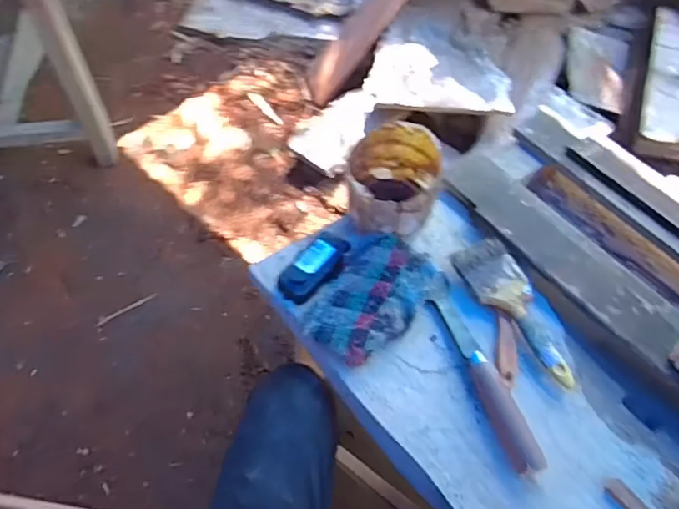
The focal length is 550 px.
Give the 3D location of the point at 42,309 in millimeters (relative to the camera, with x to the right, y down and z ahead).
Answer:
(-773, 144, 1437)

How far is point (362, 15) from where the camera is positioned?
1744 mm

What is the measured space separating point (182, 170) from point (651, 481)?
4.859 ft

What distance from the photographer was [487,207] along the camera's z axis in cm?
76.1

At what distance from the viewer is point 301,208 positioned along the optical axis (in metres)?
1.64

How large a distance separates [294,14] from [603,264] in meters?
1.63

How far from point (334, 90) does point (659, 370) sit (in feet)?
4.72

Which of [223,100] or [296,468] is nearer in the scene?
[296,468]

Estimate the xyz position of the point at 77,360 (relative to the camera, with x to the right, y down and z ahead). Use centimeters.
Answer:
(-63.6, 25.7, 134.5)

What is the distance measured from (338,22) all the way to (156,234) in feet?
3.22

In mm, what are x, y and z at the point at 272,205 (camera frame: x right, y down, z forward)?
(-193, -140, 1591)

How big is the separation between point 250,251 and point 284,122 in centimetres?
48.9

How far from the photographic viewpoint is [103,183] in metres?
1.67

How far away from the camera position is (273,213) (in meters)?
1.58

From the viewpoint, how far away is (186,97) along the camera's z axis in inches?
75.02

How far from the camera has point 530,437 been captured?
59.8 cm

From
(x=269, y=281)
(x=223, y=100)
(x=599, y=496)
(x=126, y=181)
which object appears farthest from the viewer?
(x=223, y=100)

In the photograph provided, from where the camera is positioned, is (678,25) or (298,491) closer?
(298,491)

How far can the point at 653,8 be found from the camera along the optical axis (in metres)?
1.87

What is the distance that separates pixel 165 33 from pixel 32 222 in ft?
2.94

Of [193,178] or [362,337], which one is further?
[193,178]

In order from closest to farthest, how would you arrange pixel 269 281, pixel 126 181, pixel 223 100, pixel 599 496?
pixel 599 496 < pixel 269 281 < pixel 126 181 < pixel 223 100

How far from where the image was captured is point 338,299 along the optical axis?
67.8 cm
